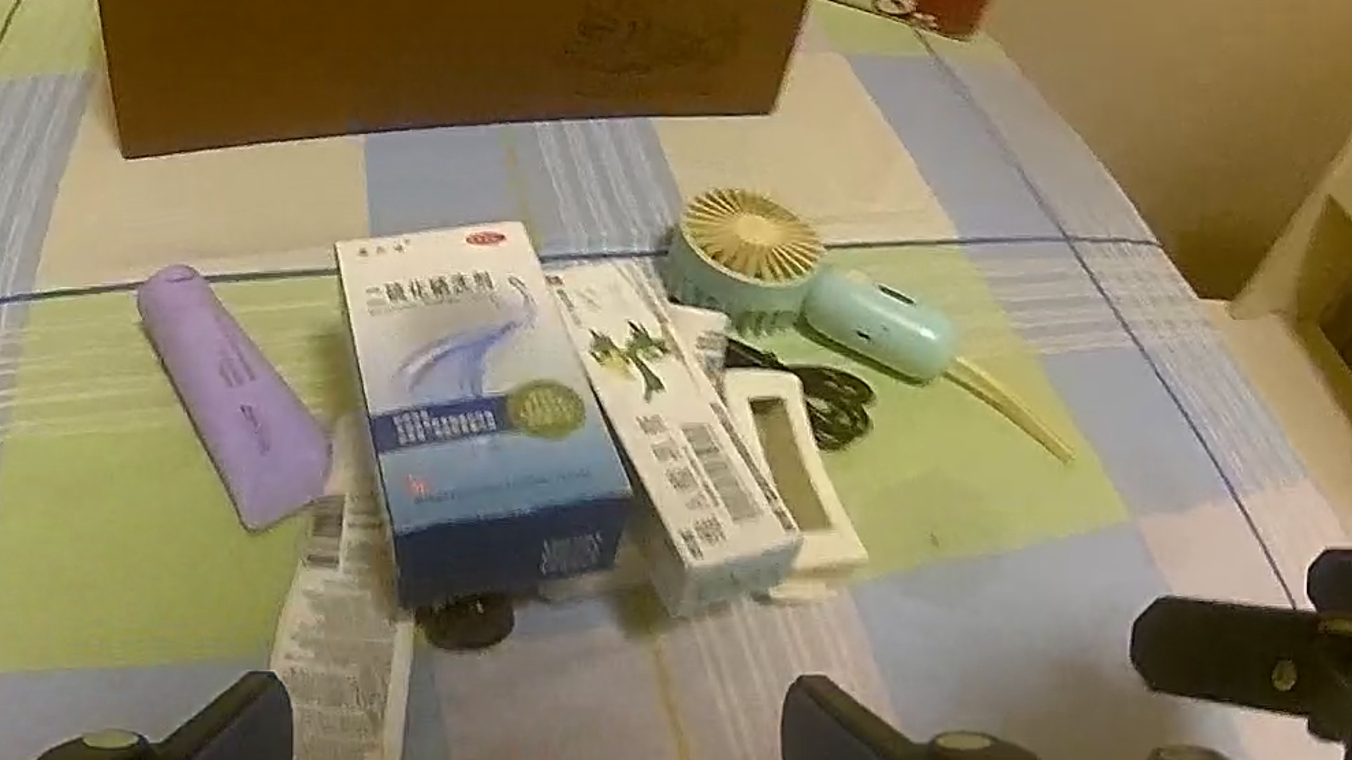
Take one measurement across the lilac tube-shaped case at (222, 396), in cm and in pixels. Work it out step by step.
True span ≈ 3.7 cm
Opposite edges: (186, 415), (276, 369)
Span in pixels = √((276 - 186)² + (415 - 369)²) = 101 px
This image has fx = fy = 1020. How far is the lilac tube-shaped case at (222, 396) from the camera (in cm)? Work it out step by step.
Depth = focal length · true span / span in pixels = 1020 · 3.7 / 101 = 37.4 cm
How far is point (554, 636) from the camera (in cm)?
32.6
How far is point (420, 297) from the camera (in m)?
0.31
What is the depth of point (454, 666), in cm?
31.4
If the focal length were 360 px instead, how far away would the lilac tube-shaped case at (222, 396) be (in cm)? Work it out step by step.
Depth = focal length · true span / span in pixels = 360 · 3.7 / 101 = 13.2 cm
